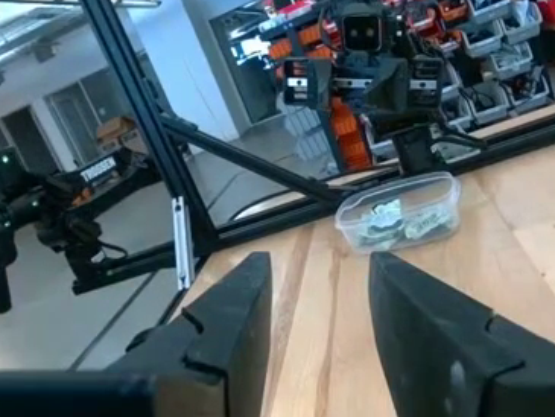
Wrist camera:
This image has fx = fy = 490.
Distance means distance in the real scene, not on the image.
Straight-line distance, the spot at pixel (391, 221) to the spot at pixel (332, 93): 16.4 cm.
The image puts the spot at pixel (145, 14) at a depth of 523.0 cm.
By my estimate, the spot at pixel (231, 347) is 6.5 cm from the camera.
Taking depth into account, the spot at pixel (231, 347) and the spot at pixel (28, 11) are 562.5 cm apart.
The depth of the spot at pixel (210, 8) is 519.7 cm.
